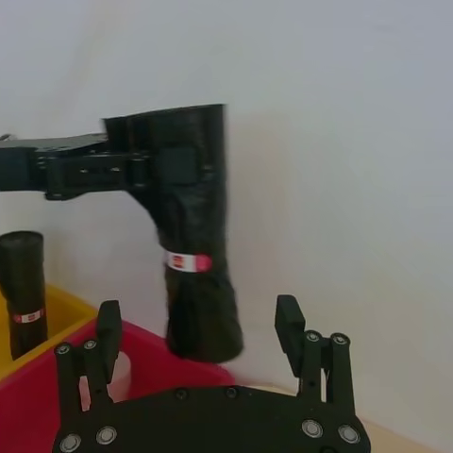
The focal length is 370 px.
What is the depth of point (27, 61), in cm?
42.0
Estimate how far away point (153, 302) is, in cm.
41.9
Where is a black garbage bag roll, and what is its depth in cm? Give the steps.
Pixel: (185, 203)
Opposite edges: (163, 110), (186, 357)
Size in the image = √((186 - 163)² + (357 - 110)²) = 248 px
Actual size ≈ 14.7 cm
Distance from the camera = focal length × actual size / size in the image = 370 × 14.7 / 248 = 21.9 cm
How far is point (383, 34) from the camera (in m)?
0.249
